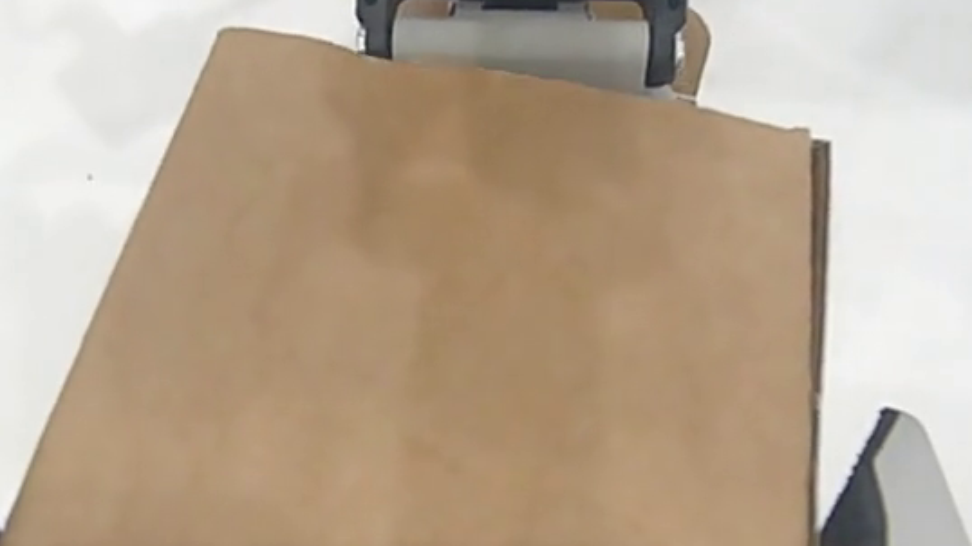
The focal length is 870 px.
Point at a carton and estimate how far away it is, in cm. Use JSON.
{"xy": [443, 420], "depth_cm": 9.2}
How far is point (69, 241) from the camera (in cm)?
20.0
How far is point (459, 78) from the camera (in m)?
0.114
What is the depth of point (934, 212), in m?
0.207
